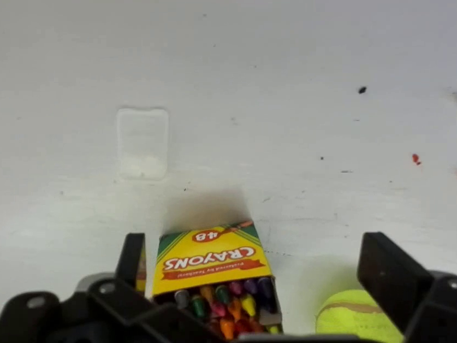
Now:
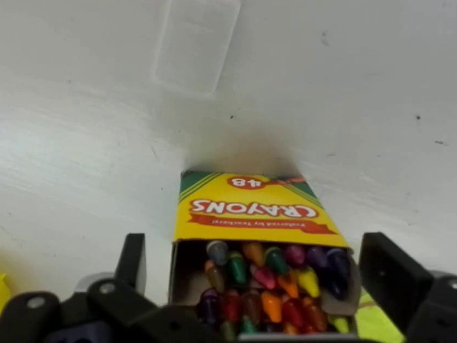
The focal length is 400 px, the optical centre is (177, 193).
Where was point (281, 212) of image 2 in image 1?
[228, 256]
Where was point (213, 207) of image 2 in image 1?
[179, 264]
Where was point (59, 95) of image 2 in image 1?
[56, 203]
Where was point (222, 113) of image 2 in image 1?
[177, 189]
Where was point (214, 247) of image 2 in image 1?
[179, 294]
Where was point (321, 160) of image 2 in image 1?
[261, 204]
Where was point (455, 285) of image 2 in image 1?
on the gripper
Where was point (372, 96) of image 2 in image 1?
[282, 152]
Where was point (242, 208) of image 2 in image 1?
[200, 260]
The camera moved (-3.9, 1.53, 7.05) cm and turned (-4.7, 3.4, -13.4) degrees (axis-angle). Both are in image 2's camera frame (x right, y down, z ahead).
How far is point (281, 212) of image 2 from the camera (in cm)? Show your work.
In image 1: (228, 256)
Lens distortion: small
Without the rotation = (228, 256) rotated by (4.7, -3.4, 13.4) degrees = (192, 230)
Shift in x = 192 - 281 = -89 px
Pixels from centre = 192 - 177 = 15 px
Depth = (focal length * move right - pixels from centre * move ahead) / shift = (400 * (-3.9) - 15 * 7.05) / (-89) = (-1560 - 105.75) / (-89) = -1665.75 / (-89) = 18.7 cm
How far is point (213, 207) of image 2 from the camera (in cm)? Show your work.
In image 1: (179, 264)
Lens distortion: small
Without the rotation = (179, 264) rotated by (4.7, -3.4, 13.4) degrees = (143, 227)
Shift in x = 143 - 213 = -70 px
Pixels from centre = 143 - 177 = -34 px
Depth = (focal length * move right - pixels from centre * move ahead) / shift = (400 * (-3.9) - (-34) * 7.05) / (-70) = (-1560 - (-239.7)) / (-70) = -1320.3 / (-70) = 18.9 cm
